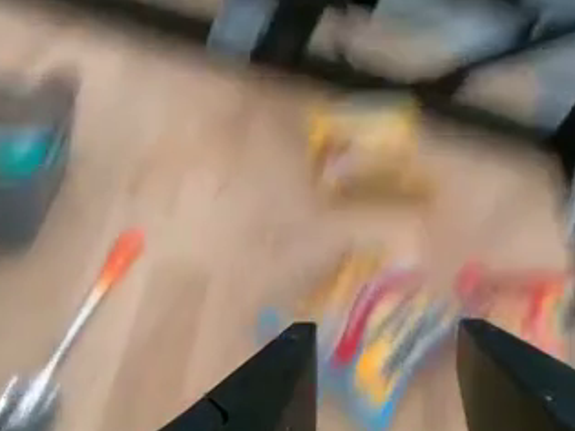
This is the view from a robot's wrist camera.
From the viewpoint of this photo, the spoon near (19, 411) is 36.4 centimetres away.
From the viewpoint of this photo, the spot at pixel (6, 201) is 43.8 centimetres away.
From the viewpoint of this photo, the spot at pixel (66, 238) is 47.5 centimetres away.
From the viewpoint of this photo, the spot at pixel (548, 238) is 62.2 centimetres away.
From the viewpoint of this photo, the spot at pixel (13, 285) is 43.9 centimetres away.
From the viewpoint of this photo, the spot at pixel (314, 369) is 9.4 centimetres away.
